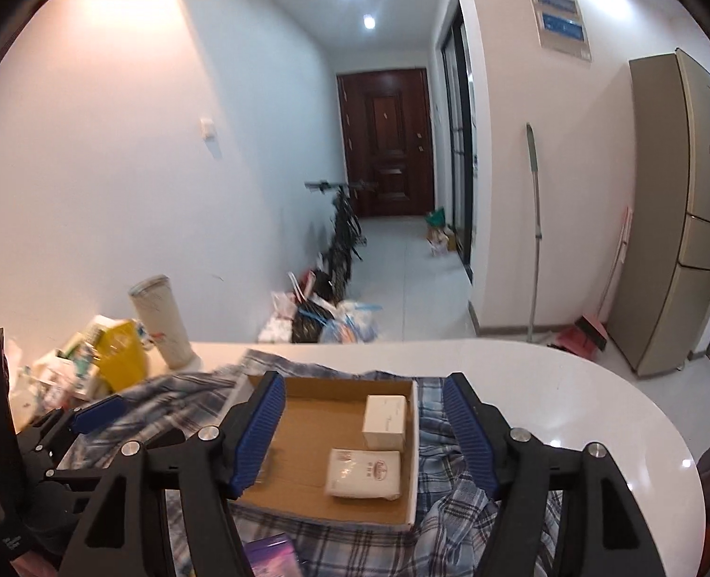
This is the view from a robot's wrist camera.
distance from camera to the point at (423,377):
1.3ft.
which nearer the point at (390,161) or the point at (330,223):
The point at (330,223).
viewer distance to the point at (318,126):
8.6ft.
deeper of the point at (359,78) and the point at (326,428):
The point at (359,78).
